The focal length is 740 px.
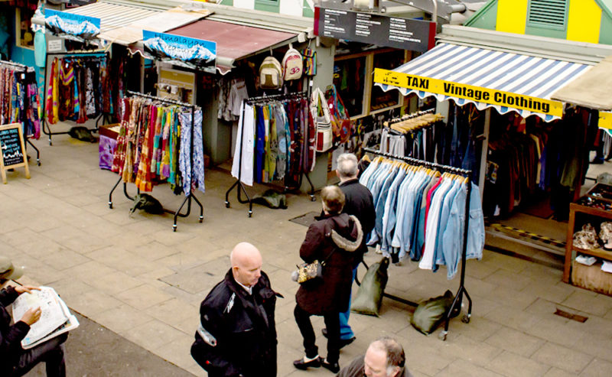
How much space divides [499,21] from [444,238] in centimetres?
358

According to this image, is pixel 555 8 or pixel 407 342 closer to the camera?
pixel 407 342

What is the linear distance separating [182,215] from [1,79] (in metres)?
4.25

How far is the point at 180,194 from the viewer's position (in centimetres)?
1166

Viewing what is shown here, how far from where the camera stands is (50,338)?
5707 millimetres

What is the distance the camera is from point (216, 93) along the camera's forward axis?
501 inches

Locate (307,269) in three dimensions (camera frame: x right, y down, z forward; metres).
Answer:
(0.01, 0.70, 6.35)

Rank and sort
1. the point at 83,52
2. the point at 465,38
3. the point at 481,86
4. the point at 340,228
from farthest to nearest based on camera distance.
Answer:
the point at 83,52, the point at 465,38, the point at 481,86, the point at 340,228

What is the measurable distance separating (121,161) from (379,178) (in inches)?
173

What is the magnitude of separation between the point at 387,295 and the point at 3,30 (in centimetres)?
1272

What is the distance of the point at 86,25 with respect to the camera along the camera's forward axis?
12164mm

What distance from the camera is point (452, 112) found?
984 cm

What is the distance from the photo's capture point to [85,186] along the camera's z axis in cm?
1172

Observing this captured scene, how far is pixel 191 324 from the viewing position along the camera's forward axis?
755 cm

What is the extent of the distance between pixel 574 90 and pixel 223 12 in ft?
22.0

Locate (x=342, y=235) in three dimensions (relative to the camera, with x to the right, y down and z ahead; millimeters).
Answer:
(313, 409, 6359)

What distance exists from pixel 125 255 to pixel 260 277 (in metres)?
4.53

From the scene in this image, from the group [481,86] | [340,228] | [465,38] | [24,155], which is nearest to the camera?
[340,228]

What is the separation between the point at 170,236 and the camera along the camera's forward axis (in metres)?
9.92

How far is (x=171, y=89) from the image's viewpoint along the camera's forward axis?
41.8 ft

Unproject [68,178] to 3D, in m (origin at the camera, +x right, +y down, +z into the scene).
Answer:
(-3.89, -0.16, 12.08)

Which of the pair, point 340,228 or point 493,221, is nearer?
point 340,228

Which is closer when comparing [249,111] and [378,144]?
[249,111]
